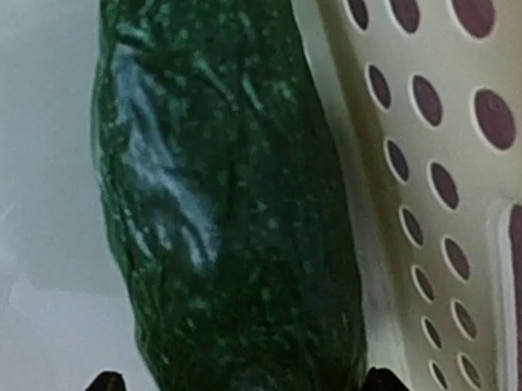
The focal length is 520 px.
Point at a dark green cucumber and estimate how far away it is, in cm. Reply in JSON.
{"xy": [222, 185], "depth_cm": 7.2}
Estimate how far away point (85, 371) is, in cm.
11.4
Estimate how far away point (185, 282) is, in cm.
7.5
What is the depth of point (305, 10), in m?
0.099
